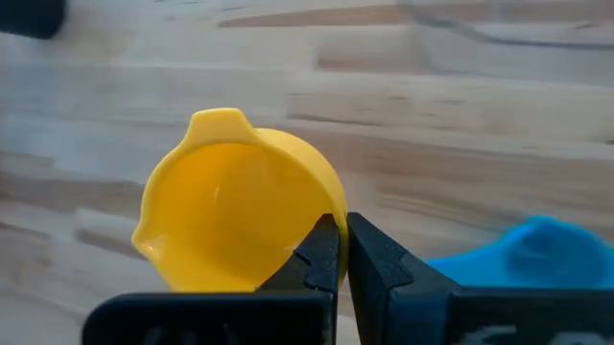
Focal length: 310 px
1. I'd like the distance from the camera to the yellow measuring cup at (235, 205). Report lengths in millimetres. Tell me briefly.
Somewhere near 135 mm.
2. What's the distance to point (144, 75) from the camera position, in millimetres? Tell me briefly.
Approximately 362 mm.
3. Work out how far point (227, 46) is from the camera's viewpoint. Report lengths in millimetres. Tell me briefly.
I'd say 328 mm.
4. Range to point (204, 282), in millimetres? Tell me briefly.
It's 121 mm away.
